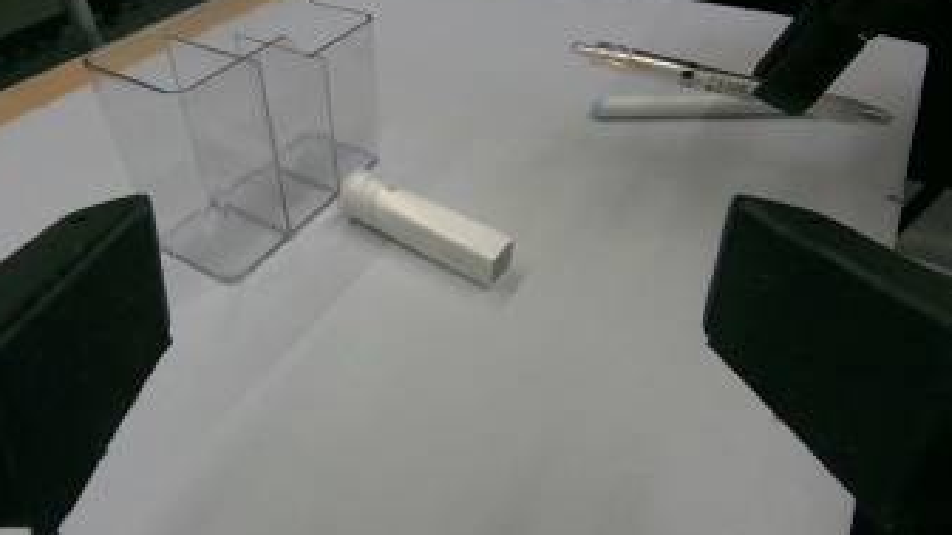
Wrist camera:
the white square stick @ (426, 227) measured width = 23 mm.
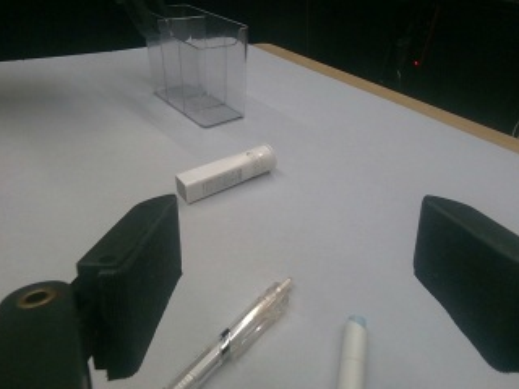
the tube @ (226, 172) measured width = 25 mm.
